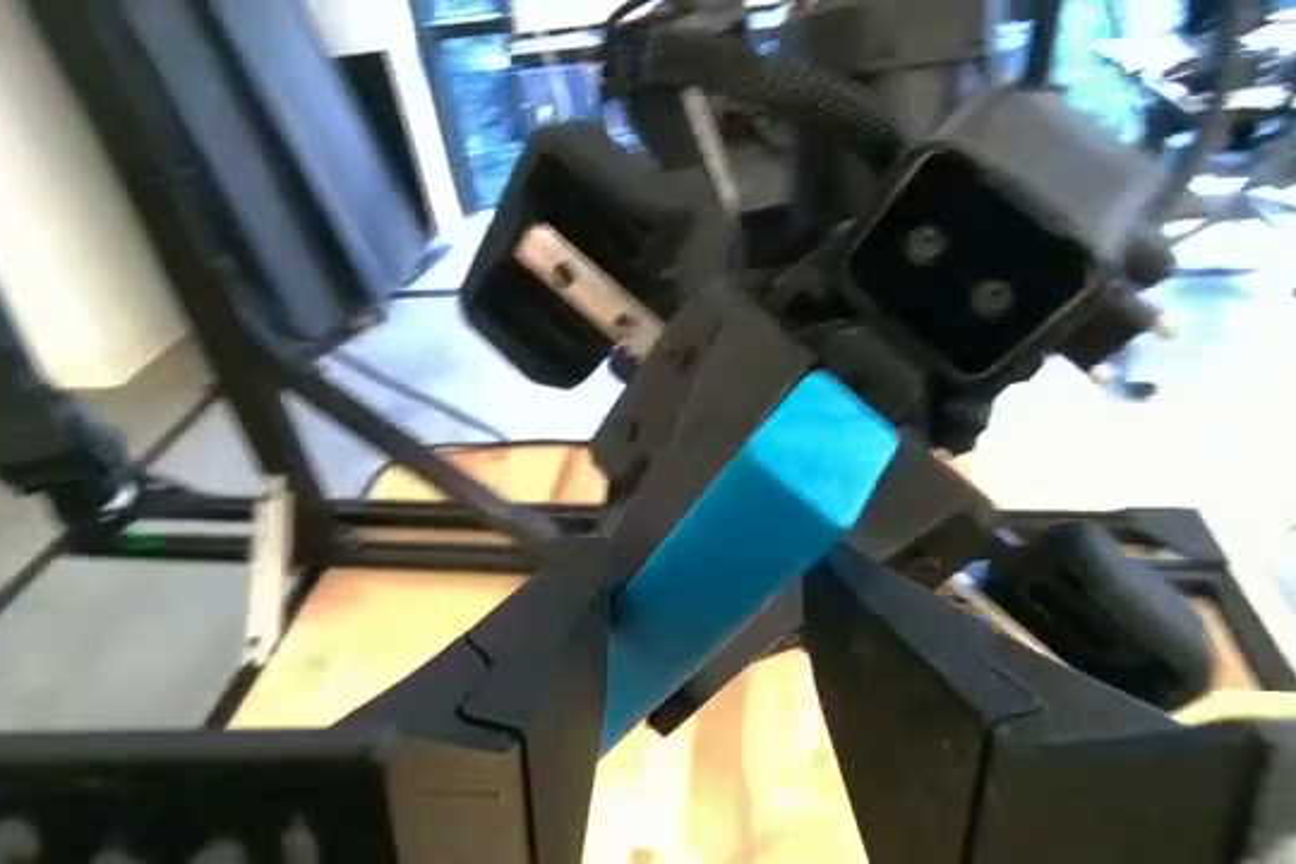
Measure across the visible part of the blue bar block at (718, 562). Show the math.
Actual span: about 1.5 cm
Endpoints: (677, 526), (765, 603)
Span in pixels = sqrt((765 - 677)^2 + (603 - 526)^2) = 117 px
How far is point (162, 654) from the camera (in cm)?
174.0
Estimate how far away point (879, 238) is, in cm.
17.6
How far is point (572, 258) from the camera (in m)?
0.198
